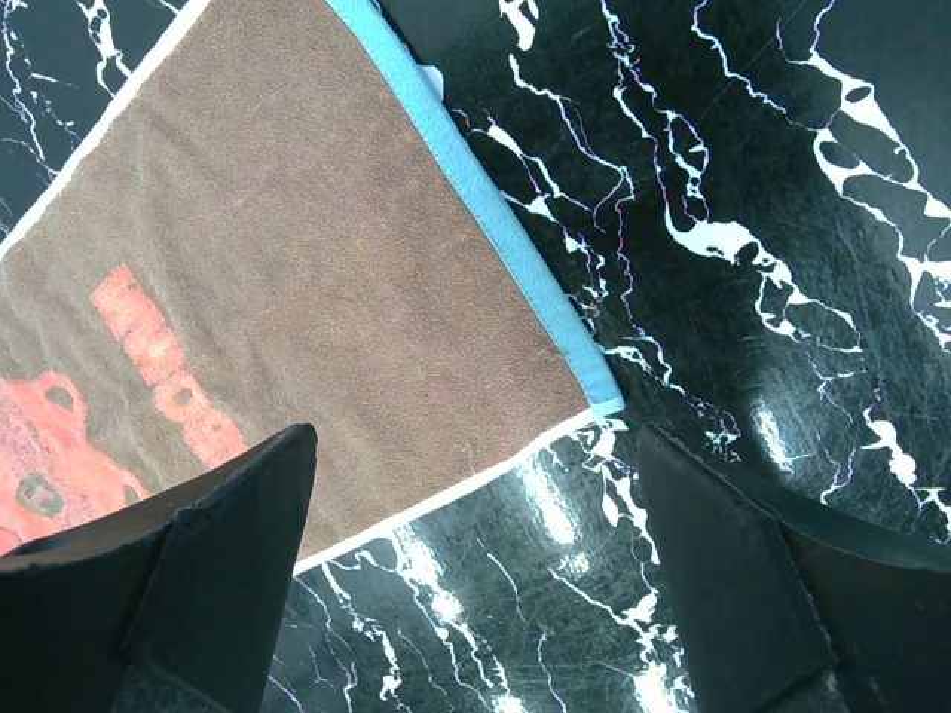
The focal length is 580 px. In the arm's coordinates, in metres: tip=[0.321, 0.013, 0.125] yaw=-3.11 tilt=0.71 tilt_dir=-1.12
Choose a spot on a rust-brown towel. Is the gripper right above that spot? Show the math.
Rust-brown towel: at (275, 244)
Spot straight below the gripper: (563, 349)
Offset right in the image ≈ -0.142 m
Offset up in the image ≈ 0.045 m
Image right, in the arm's axes = (cos(yaw), sin(yaw)) = (cos(-3.11), sin(-3.11)) = (-1.000, -0.032)
Image up, in the arm's axes = (-sin(yaw), cos(yaw)) = (0.032, -1.000)
Move = offset right × image right + offset up × image up = -0.142 × (-1.000, -0.032) + 0.045 × (0.032, -1.000) = (0.143, -0.040) m
Target = tip + move = (0.321, 0.013) + (0.143, -0.040) = (0.464, -0.027) m
Length of the move = √(0.143² + (-0.040)²) = 0.148 m
Lined up (within 0.02 m)? 0.148 ≥ 0.02, so no
